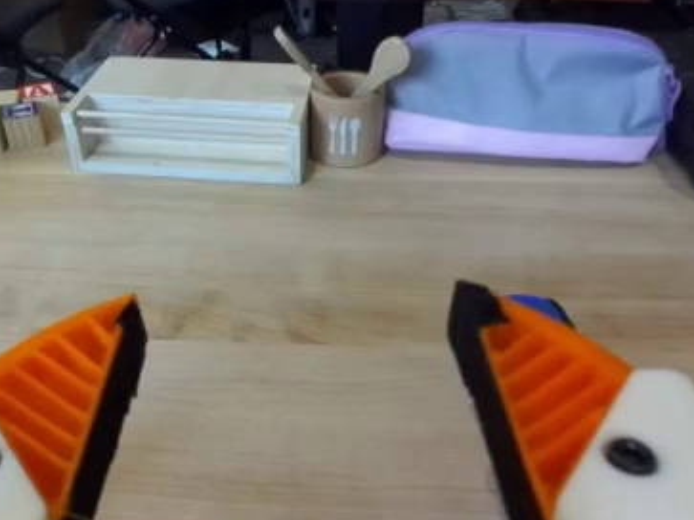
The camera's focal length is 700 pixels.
So how far away from us is the point at 392,371 in this picture? (in mm) Answer in JSON.
Answer: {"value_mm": 392}
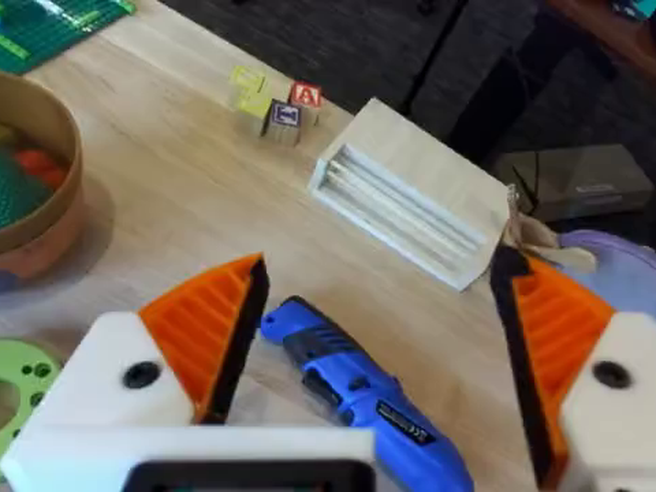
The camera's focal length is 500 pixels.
So how far away from us is the point at 645,144 in this picture? (in mm) Answer in JSON.
Answer: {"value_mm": 2204}
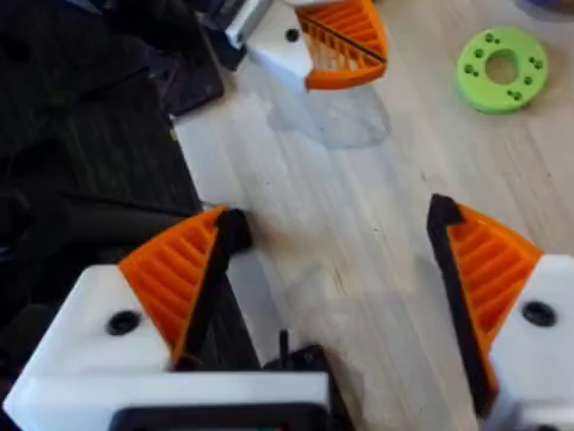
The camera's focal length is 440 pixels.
So how far away from us is the point at 400,343 in this picture? (in mm) Answer in JSON.
Answer: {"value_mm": 451}
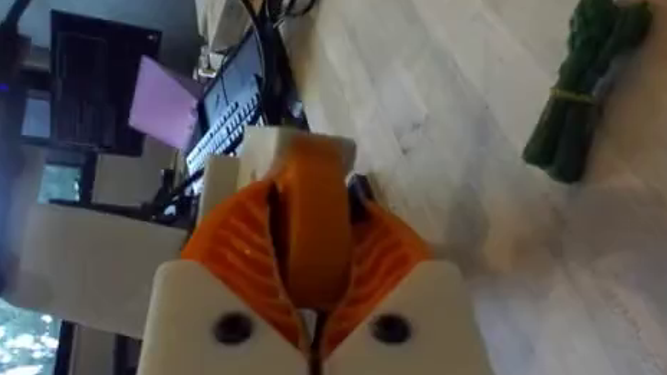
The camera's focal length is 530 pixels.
So how far away from us is the point at 408,188 in this picture? (in mm) Answer in JSON.
Answer: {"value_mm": 459}
